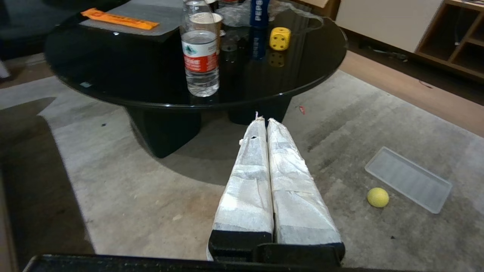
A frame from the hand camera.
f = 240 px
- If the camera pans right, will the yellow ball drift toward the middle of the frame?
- yes
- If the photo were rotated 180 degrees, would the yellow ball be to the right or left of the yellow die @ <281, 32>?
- left
